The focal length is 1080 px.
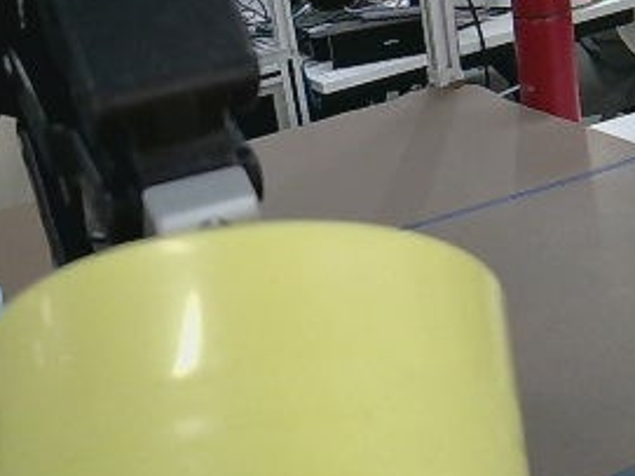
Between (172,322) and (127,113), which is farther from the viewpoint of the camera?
(127,113)

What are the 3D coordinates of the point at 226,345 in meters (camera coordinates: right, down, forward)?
(-0.010, 0.011, 0.114)

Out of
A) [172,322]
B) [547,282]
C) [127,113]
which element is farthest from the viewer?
[547,282]

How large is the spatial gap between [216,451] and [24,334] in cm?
3.1

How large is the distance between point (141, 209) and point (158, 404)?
3.32 inches

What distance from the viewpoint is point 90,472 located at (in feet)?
0.379

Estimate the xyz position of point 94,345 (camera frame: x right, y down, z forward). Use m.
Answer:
(-0.024, 0.012, 0.117)

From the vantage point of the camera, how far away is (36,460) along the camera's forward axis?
0.403 feet

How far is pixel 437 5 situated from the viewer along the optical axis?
1.335 meters

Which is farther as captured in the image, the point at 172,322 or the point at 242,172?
the point at 242,172

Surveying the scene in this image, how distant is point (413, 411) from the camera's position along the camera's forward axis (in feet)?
0.391

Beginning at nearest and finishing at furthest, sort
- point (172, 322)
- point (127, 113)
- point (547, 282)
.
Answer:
1. point (172, 322)
2. point (127, 113)
3. point (547, 282)

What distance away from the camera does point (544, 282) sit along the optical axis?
2.735 feet

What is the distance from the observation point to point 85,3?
191 mm

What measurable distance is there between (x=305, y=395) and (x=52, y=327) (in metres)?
0.031

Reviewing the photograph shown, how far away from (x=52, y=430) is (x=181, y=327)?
0.020 m

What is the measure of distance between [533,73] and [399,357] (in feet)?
3.890

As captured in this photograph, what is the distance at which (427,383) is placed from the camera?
12.1cm

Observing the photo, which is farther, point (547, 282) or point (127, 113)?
point (547, 282)

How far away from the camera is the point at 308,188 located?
1.117 m

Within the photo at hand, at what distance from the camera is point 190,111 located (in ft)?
0.629

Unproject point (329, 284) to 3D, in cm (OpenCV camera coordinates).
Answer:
(0.1, 0.5, 12.1)
